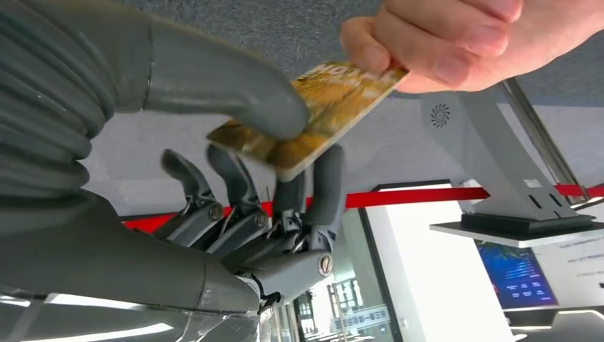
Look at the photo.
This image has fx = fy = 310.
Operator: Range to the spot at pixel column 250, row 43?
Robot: 1325 mm
